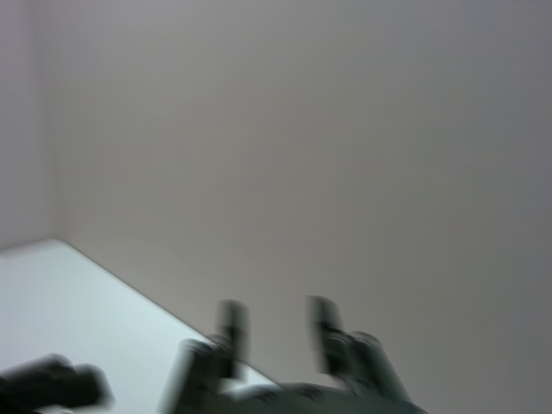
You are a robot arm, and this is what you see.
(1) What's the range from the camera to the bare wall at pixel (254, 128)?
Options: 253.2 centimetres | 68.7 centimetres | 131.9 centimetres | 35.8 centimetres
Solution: 35.8 centimetres
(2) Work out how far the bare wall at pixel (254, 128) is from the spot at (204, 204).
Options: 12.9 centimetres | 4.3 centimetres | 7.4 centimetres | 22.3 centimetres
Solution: 12.9 centimetres
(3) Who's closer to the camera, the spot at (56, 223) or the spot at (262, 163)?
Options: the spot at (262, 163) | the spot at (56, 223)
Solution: the spot at (262, 163)
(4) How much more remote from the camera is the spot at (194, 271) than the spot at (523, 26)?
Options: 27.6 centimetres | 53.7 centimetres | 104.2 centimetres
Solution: 27.6 centimetres
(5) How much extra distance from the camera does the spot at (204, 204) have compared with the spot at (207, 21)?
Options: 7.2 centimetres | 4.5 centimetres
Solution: 7.2 centimetres
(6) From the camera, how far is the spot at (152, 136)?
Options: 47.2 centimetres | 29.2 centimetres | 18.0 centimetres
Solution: 47.2 centimetres
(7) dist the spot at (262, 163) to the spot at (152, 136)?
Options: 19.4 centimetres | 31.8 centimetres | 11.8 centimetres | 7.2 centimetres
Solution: 19.4 centimetres
